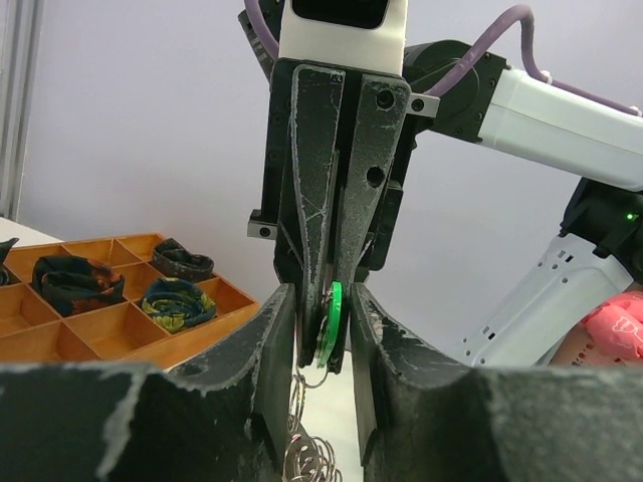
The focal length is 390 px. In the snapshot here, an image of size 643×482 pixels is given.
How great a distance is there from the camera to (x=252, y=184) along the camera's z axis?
2.228 feet

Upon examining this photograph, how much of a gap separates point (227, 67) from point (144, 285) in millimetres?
371

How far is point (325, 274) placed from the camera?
0.511 ft

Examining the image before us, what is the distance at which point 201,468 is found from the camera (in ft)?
0.157

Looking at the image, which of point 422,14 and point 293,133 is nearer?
point 293,133

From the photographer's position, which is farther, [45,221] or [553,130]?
[45,221]

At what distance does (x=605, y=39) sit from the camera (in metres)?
0.572

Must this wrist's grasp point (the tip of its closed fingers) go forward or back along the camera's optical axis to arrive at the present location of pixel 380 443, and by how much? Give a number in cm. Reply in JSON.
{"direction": "back", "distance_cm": 8.0}

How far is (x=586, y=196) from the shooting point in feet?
1.241

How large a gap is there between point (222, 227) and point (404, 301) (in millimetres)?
357

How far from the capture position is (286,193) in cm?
19.3

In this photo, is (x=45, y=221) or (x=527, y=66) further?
(x=45, y=221)

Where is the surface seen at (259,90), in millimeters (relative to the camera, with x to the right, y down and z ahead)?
(-111, -243, 635)

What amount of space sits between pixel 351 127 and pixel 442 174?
20.25 inches

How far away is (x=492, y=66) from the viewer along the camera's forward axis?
0.258m

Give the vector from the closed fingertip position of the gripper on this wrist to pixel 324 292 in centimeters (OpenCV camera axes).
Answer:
(0.1, 0.1, 0.4)

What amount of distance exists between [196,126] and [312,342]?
1.988ft

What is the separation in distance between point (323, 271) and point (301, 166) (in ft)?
0.149

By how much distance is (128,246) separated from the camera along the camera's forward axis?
66.6 centimetres

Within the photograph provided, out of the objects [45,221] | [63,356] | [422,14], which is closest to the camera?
[63,356]

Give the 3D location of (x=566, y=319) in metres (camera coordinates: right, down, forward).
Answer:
(0.222, 0.074, 0.362)

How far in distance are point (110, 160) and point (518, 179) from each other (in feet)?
2.310

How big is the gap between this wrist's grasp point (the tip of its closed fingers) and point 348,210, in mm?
36

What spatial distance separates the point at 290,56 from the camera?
0.569ft

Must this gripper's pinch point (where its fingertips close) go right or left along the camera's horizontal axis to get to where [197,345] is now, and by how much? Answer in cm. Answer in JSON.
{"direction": "left", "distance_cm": 17.3}

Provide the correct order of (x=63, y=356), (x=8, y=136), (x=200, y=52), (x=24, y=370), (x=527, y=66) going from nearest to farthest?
(x=24, y=370)
(x=527, y=66)
(x=63, y=356)
(x=200, y=52)
(x=8, y=136)

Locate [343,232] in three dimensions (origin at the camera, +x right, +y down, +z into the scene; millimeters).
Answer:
(6, -3, 159)
